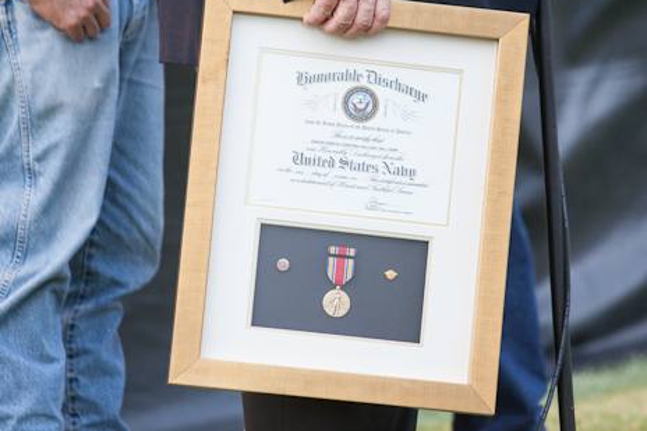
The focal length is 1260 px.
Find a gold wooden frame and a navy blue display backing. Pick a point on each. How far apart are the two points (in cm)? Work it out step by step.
Gold wooden frame: pixel (491, 216), depth ≈ 153.5 cm
Navy blue display backing: pixel (363, 288), depth ≈ 155.3 cm
Gap across the image ≈ 18.0 cm
Depth gap = 155.3 − 153.5 = 1.8 cm
Straight-line distance = √(gap across the image² + depth gap²) = √(18.0² + 1.8²) = 18.1 cm
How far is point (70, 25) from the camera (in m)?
1.82
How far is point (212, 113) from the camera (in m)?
1.52
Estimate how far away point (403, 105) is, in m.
1.55
